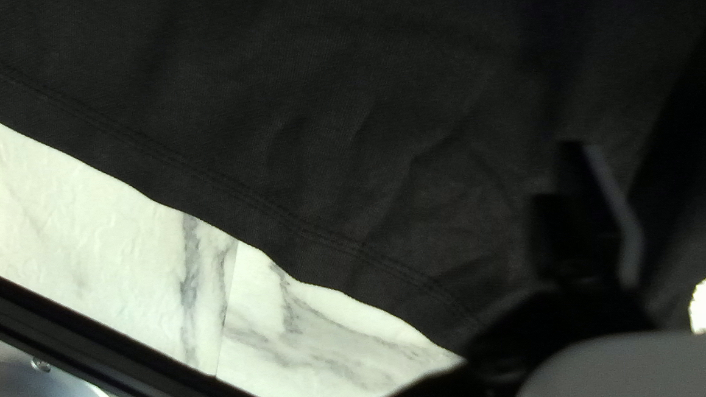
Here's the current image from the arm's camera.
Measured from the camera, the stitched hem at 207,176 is twenty-two centimetres away.
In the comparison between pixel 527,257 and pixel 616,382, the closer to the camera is pixel 616,382.
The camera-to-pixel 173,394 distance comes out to thirty centimetres.
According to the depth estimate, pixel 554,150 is seventeen centimetres from the camera.
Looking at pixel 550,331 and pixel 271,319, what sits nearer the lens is pixel 550,331.
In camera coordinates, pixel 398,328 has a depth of twenty-three centimetres.
